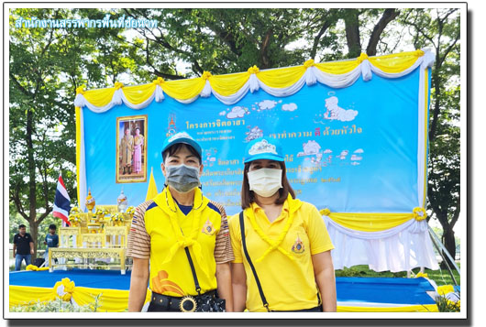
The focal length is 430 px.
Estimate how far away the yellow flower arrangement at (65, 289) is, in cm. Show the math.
Edges: (66, 277), (66, 301)
True span ≈ 29.1 cm
Apparent span = 301 − 277 = 24 px
Distance = focal length × true span ÷ apparent span = 430 × 29.1 ÷ 24 = 521.4 cm
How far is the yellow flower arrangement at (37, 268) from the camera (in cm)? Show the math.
Edges: (25, 267), (48, 268)
True span ≈ 37.9 cm
Apparent span = √((48 − 25)² + (268 − 267)²) = 23 px
Distance = focal length × true span ÷ apparent span = 430 × 37.9 ÷ 23 = 708.6 cm
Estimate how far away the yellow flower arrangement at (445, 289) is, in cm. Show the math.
Edges: (437, 291), (453, 288)
True span ≈ 19.0 cm
Apparent span = √((453 − 437)² + (291 − 288)²) = 16 px
Distance = focal length × true span ÷ apparent span = 430 × 19.0 ÷ 16 = 510.6 cm
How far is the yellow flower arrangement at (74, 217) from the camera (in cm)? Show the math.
Edges: (74, 207), (76, 226)
True span ≈ 31.9 cm
Apparent span = √((76 − 74)² + (226 − 207)²) = 19 px
Distance = focal length × true span ÷ apparent span = 430 × 31.9 ÷ 19 = 721.9 cm
